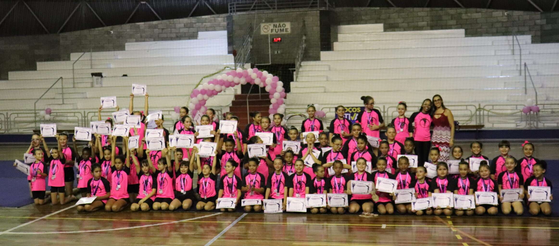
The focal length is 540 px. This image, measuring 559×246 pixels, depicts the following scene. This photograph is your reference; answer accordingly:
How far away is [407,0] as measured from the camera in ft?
68.8

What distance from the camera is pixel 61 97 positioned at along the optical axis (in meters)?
19.8

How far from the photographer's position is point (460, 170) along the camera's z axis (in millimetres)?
8039

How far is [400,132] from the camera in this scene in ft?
30.6

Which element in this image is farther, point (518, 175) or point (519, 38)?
point (519, 38)

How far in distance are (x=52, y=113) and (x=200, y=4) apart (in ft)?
24.3

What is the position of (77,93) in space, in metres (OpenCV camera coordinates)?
(-7.32, -1.06, 19.77)

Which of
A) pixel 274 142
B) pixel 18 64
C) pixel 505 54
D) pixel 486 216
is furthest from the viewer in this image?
pixel 18 64

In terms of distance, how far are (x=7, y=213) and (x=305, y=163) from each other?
4.77m

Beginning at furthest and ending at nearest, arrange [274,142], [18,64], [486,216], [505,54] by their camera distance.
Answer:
[18,64] > [505,54] > [274,142] > [486,216]

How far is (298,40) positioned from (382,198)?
11.9 m

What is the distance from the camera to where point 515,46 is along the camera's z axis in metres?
18.5

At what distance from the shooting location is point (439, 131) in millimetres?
9031

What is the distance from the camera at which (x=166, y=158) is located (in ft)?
29.7

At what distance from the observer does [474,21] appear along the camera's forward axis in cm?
1995

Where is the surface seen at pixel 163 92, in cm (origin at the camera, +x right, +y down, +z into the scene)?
(-406, -107, 1902)

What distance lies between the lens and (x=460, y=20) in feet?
65.9

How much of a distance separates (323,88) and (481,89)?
16.3 feet

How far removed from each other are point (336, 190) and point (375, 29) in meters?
13.0

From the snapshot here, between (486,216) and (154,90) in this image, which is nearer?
(486,216)

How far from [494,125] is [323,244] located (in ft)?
36.4

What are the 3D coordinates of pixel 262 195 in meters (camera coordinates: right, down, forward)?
(-0.27, 1.15, 8.64)
